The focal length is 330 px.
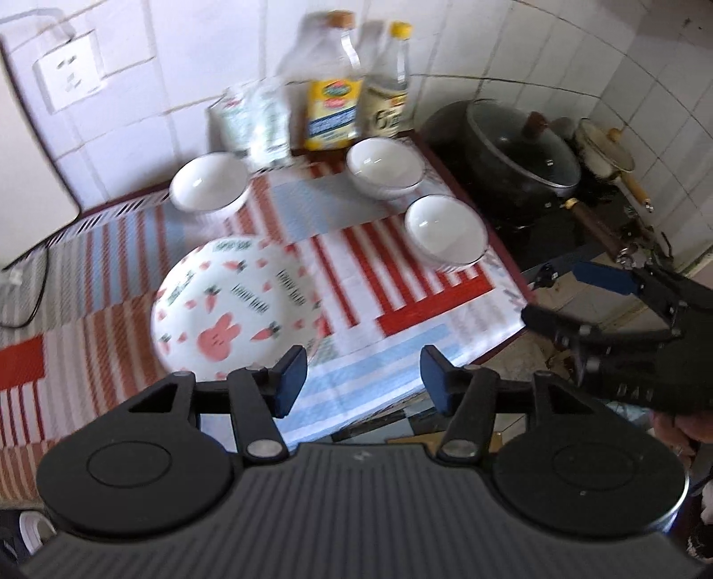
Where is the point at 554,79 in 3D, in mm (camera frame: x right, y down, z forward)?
(508, -504, 637)

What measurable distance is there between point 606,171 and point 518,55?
0.393 m

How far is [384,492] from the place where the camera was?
0.048 metres

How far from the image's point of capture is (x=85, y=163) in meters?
0.362

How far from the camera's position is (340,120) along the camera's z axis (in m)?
0.473

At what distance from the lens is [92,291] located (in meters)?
0.364

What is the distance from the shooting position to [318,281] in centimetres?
43.2

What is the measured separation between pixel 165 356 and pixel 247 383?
28.5 centimetres

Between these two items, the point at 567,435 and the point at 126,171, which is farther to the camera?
the point at 126,171

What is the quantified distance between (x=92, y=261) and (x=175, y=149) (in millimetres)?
221

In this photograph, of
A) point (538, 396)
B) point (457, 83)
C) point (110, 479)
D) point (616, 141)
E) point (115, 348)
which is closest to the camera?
point (110, 479)

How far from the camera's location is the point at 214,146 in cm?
48.1

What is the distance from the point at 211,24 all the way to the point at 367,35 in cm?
23.6

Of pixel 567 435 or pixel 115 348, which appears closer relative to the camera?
pixel 567 435

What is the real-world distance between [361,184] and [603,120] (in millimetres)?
981

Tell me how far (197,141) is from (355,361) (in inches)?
16.25

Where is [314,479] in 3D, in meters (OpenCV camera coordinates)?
(-0.008, 0.037, 0.051)

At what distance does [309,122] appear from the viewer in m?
0.472

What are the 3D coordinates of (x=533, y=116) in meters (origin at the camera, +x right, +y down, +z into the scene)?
(0.310, -0.280, 0.480)

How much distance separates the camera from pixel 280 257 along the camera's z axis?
0.393 metres

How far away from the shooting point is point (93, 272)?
378 mm

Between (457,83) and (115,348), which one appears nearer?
(115,348)

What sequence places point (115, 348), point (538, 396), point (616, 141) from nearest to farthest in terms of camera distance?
point (538, 396), point (115, 348), point (616, 141)
